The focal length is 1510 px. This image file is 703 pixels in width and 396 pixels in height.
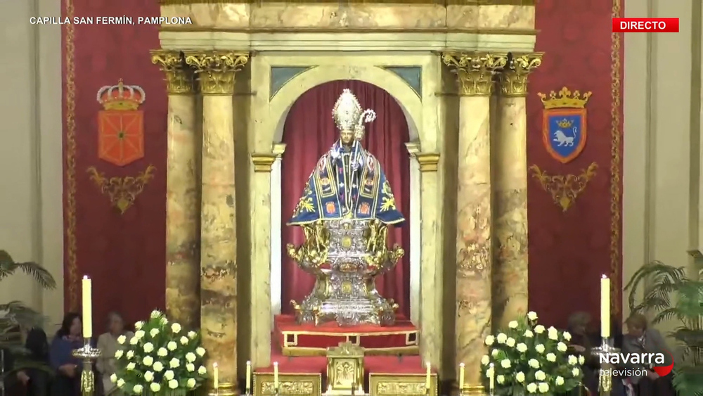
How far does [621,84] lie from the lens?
1575 centimetres

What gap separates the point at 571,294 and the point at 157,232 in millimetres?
4407

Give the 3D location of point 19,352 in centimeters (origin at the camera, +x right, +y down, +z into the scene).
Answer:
(-312, 145, 1418)

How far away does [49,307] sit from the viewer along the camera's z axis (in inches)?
616

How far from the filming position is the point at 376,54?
13.4 metres

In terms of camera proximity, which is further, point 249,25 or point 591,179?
point 591,179

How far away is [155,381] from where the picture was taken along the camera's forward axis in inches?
516

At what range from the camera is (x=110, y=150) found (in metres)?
15.6

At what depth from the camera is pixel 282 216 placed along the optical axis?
47.8ft

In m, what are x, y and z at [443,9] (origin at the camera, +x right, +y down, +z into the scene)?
(0.81, -1.67, 13.34)

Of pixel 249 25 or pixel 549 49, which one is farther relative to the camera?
pixel 549 49

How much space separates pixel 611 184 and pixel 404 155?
252 cm

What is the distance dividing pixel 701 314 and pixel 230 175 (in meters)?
4.39

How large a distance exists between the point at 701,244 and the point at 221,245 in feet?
16.9

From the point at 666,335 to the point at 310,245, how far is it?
12.6 feet

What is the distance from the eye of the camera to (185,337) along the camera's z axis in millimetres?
13266

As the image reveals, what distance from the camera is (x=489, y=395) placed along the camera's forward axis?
13.2m

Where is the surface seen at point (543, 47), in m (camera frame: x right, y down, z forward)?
(2.00, -1.57, 15.69)

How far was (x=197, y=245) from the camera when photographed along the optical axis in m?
13.6

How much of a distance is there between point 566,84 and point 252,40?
3.99 metres

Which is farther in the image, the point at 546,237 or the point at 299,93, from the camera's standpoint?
the point at 546,237
